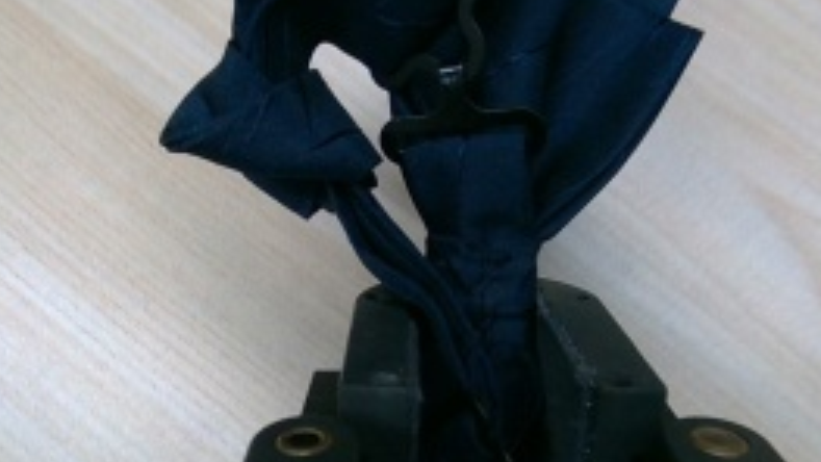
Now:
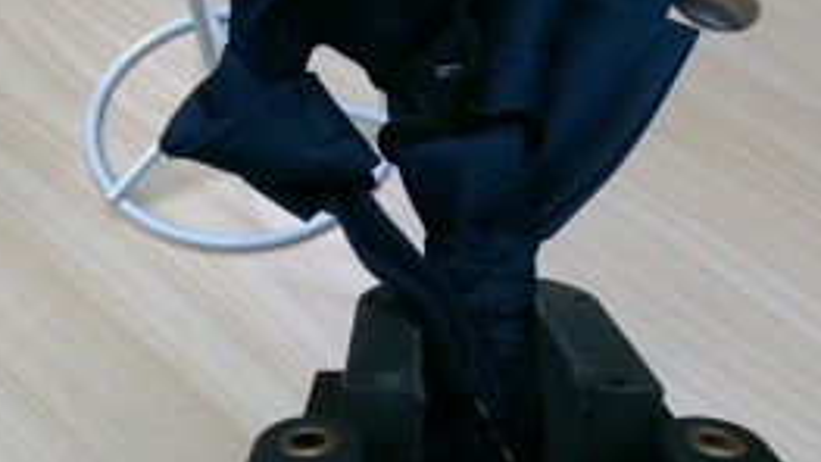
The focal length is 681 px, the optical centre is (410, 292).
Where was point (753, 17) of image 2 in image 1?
out of view
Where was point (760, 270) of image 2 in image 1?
out of view
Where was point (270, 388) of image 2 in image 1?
[180, 38]
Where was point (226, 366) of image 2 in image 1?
[112, 9]
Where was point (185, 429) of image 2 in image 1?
[61, 105]
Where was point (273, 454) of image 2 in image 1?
on the gripper
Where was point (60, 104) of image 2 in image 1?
out of view
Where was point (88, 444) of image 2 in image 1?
out of view
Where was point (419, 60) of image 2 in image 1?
on the gripper
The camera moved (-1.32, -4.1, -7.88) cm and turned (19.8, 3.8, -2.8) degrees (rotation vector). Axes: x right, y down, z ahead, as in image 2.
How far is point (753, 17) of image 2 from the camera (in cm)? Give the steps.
Match in image 1: out of view, so can't triangulate
Depth ≈ 36.3 cm
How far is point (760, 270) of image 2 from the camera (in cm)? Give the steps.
Match in image 1: out of view, so can't triangulate
Depth ≈ 28.7 cm
